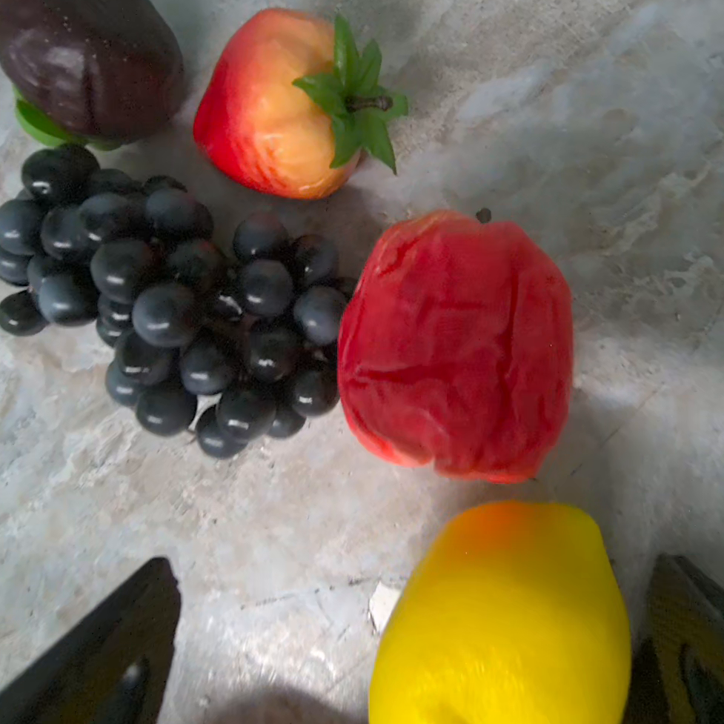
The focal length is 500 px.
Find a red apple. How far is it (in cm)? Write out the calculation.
Location: (453, 347)
Edge pixels: (340, 326), (572, 365)
Apparent span = sqrt((572 - 340)^2 + (365 - 326)^2) = 235 px
Real span: about 6.2 cm
Depth = focal length * real span / apparent span = 500 * 6.2 / 235 = 13.2 cm
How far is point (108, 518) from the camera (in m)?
0.208
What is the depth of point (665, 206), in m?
0.174
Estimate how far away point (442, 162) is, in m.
0.193
